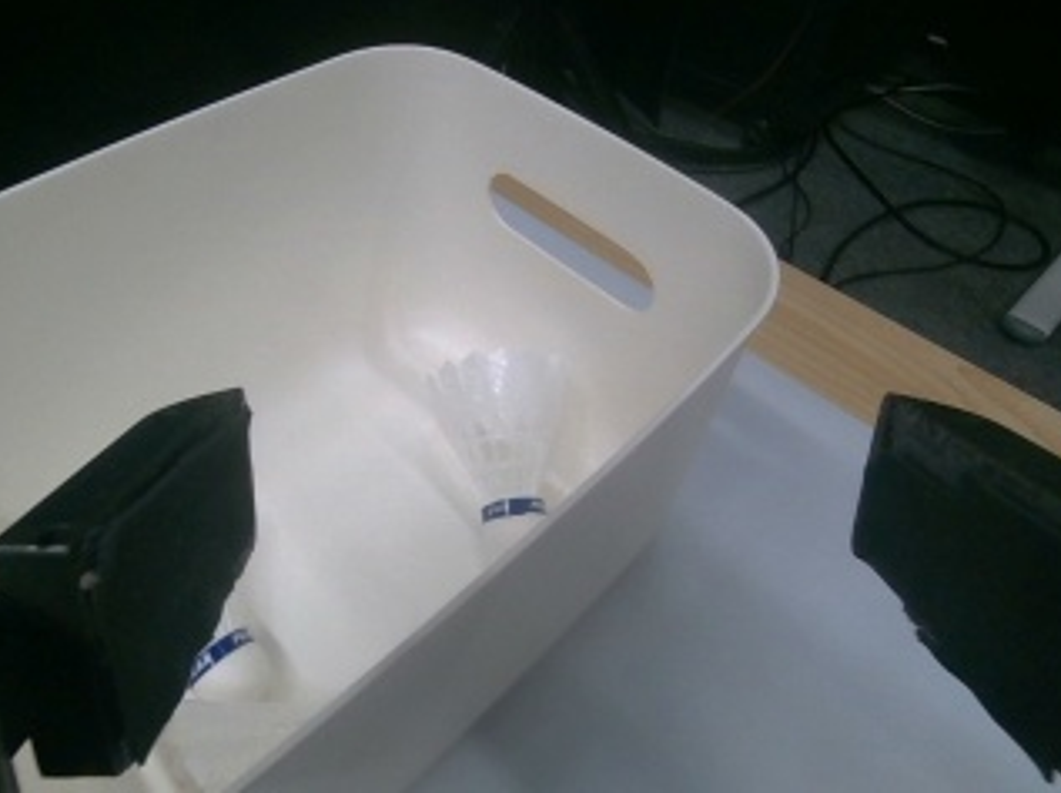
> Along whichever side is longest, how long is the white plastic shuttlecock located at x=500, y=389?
Roughly 75 millimeters.
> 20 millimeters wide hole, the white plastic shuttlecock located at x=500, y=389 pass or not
No.
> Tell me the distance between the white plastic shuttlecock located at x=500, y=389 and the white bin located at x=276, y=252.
It's about 118 millimeters.
